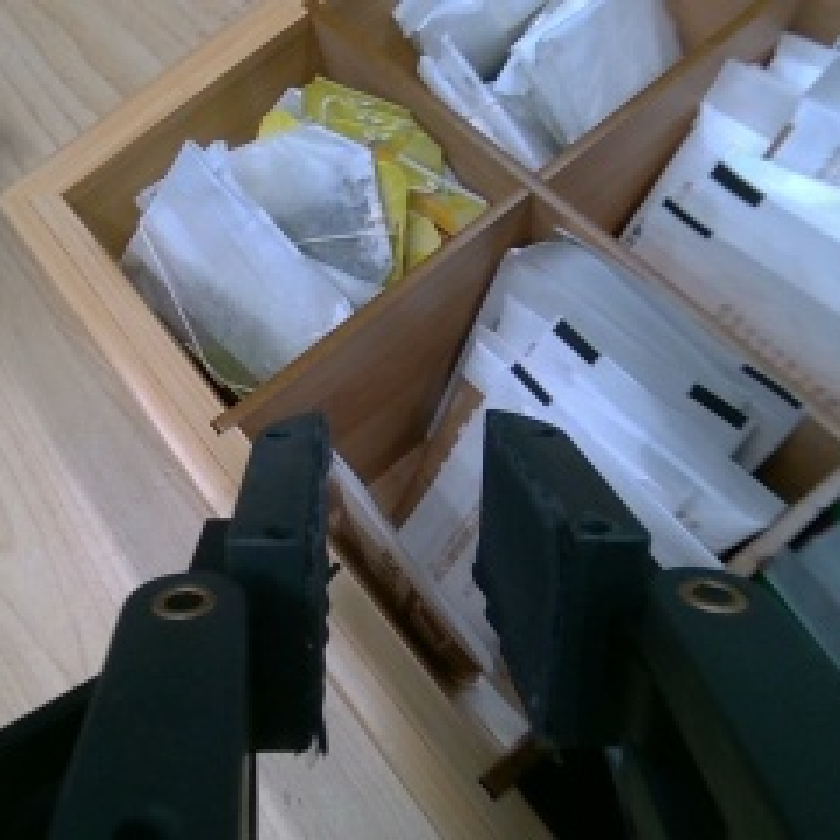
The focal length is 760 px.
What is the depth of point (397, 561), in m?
0.13
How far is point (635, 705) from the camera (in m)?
0.07
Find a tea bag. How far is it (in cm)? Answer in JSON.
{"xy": [302, 169], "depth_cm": 15.6}
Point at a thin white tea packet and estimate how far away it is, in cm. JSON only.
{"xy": [246, 302], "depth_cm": 15.2}
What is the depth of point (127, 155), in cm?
16.2
